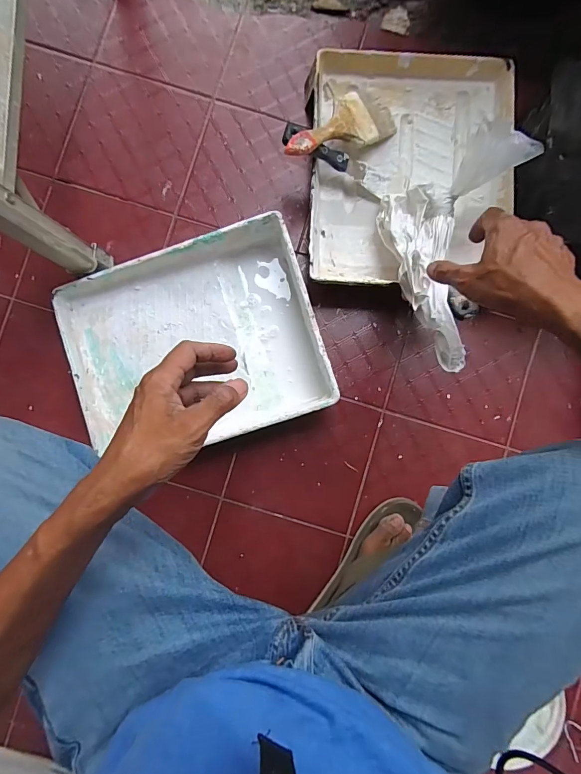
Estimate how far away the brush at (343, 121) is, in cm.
53.6
